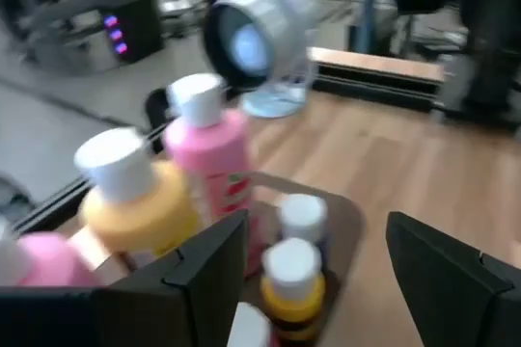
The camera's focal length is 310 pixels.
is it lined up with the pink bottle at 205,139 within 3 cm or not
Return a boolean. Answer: False
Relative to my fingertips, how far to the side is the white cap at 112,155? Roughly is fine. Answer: Just about 8 cm to the left.
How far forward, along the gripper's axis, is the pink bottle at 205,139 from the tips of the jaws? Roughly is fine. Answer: 8 cm in the pointing direction.
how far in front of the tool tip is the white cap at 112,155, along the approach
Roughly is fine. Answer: I'd say 3 cm.
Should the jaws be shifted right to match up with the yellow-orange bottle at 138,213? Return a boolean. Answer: False
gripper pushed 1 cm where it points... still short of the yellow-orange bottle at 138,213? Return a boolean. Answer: True
